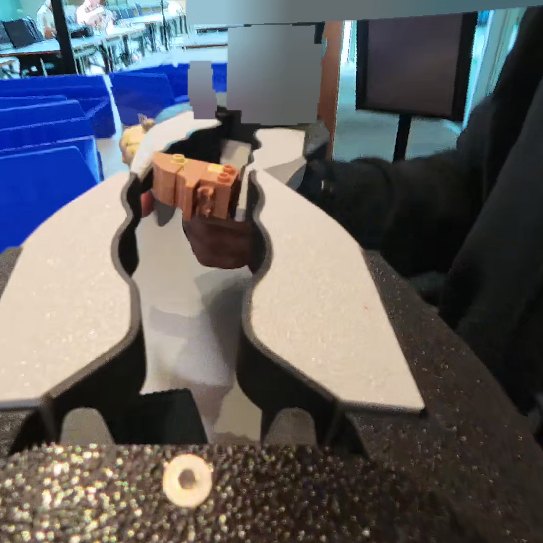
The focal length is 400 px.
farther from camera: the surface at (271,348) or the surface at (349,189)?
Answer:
the surface at (349,189)
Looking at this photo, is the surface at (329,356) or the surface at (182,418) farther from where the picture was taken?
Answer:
the surface at (182,418)
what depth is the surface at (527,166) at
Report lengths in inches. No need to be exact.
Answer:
10 inches
